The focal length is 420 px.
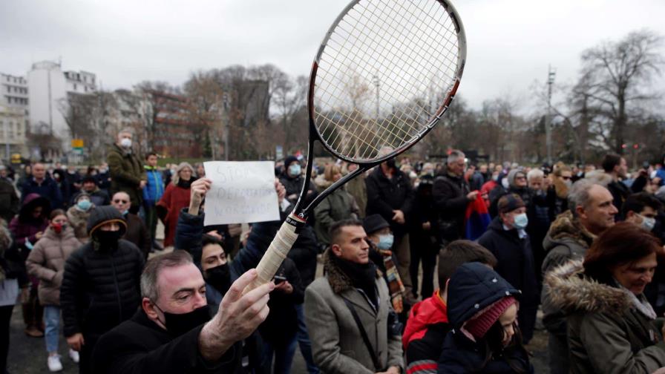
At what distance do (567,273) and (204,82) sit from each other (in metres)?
38.5

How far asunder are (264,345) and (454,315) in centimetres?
198

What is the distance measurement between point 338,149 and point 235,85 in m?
47.9

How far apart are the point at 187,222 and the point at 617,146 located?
4928 centimetres

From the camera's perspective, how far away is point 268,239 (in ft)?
10.9

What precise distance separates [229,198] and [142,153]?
4278cm

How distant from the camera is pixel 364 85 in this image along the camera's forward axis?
203 cm

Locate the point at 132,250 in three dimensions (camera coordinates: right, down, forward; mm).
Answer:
(-1846, 586, 3865)

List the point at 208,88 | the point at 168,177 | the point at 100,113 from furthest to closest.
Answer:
1. the point at 100,113
2. the point at 208,88
3. the point at 168,177

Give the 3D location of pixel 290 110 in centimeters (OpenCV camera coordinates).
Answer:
(-484, -878, 4834)

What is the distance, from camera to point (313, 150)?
171 cm

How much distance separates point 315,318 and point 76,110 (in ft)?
227

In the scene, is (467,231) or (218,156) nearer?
(467,231)

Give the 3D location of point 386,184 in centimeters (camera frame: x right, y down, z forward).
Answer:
(79, -4, 613)

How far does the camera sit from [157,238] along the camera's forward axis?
429 inches

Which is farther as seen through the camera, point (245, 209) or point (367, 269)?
point (367, 269)

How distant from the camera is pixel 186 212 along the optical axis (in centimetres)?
272

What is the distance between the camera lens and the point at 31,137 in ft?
222

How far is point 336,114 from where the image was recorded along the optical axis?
6.16 ft

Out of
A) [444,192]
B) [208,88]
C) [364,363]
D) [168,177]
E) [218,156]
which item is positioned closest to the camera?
[364,363]

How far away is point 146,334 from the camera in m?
1.72

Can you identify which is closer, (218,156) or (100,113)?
(218,156)

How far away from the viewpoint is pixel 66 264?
3635 millimetres
